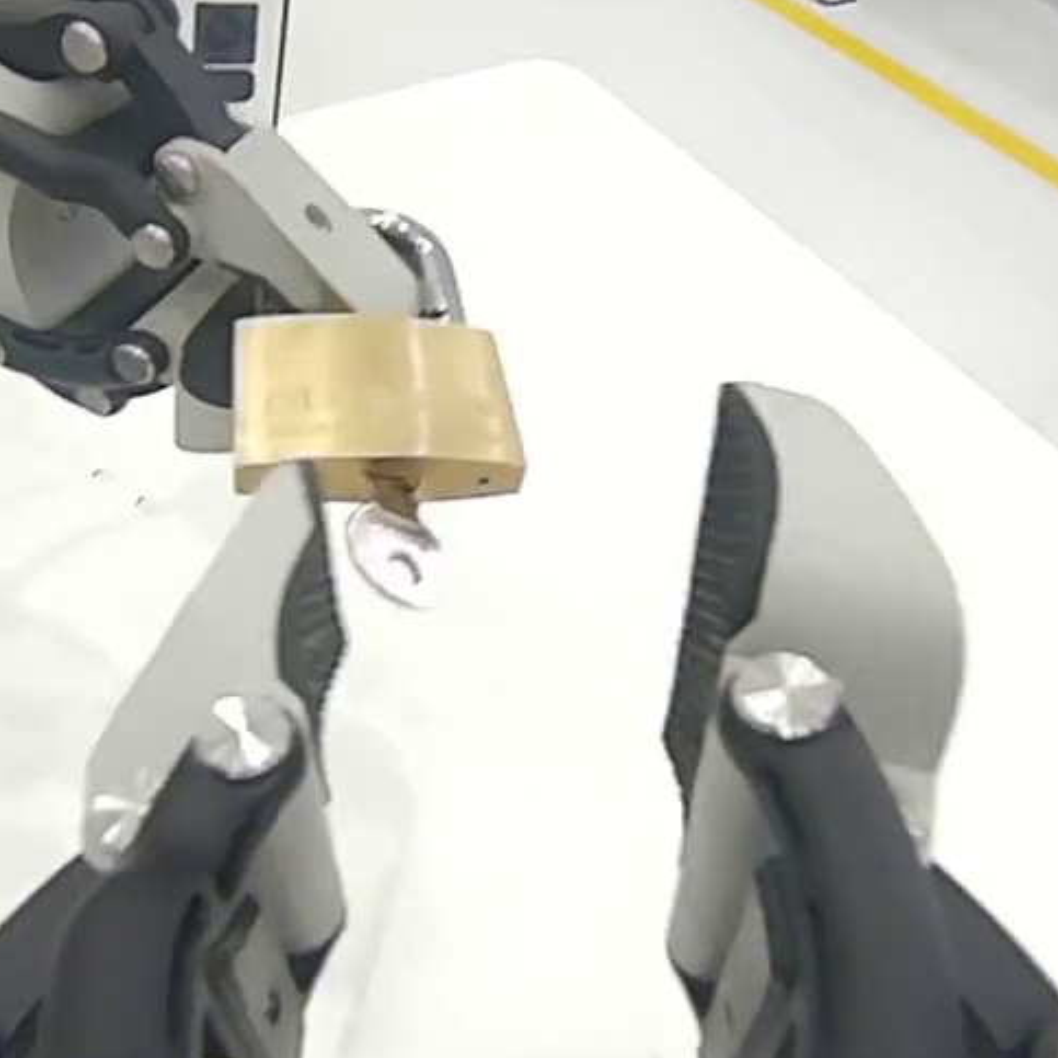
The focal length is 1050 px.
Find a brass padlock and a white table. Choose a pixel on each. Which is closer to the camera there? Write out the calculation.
Brass padlock: pixel (377, 404), depth ≈ 17.4 cm
White table: pixel (1024, 594), depth ≈ 38.7 cm
Depths: 17.4 < 38.7
Answer: brass padlock
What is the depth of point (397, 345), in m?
0.181
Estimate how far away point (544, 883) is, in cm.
30.4
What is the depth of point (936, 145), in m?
2.050
